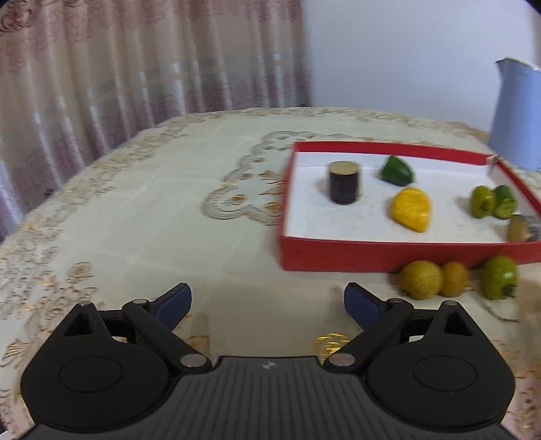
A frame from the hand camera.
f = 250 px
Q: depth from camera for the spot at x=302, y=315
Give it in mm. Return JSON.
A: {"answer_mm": 156}
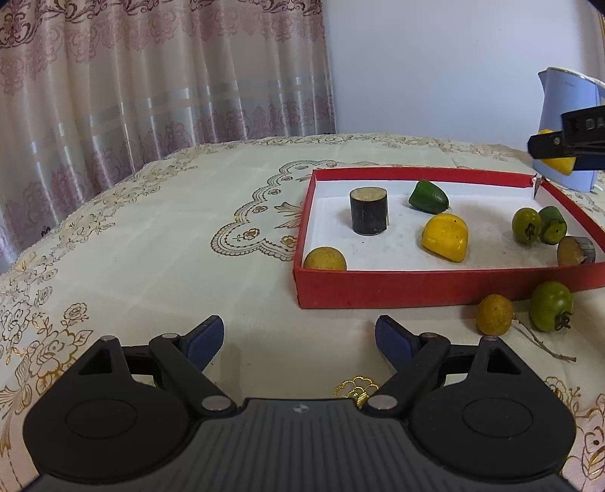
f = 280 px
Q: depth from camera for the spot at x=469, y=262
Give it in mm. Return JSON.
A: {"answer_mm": 204}
